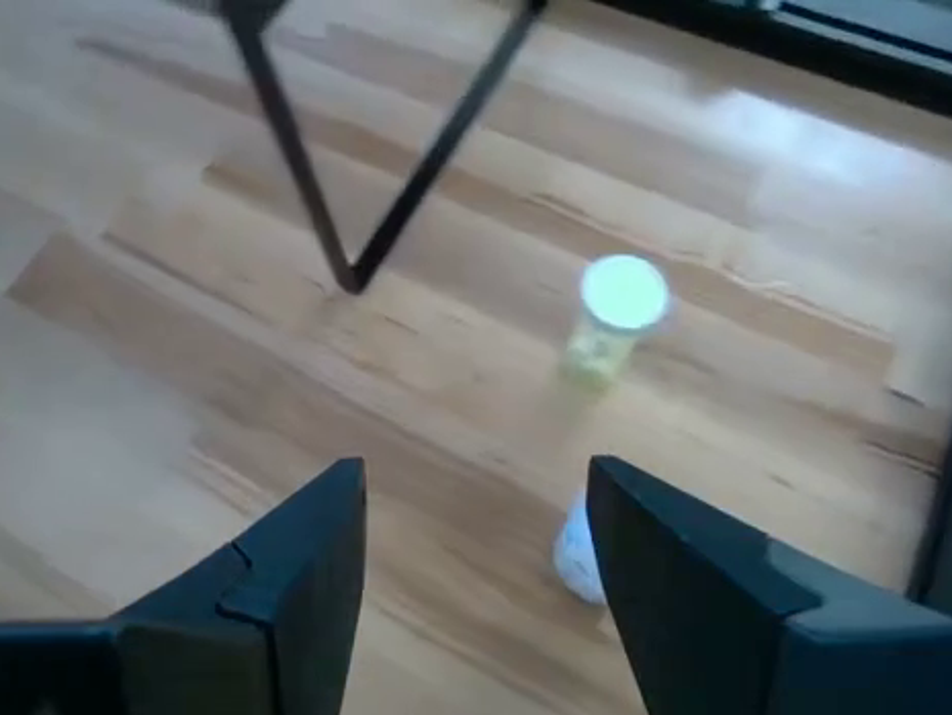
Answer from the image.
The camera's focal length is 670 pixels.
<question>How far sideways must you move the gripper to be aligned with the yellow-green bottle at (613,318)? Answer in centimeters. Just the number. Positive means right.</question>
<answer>+4.8</answer>
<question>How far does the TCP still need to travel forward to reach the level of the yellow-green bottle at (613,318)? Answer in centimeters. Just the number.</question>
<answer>10.6</answer>
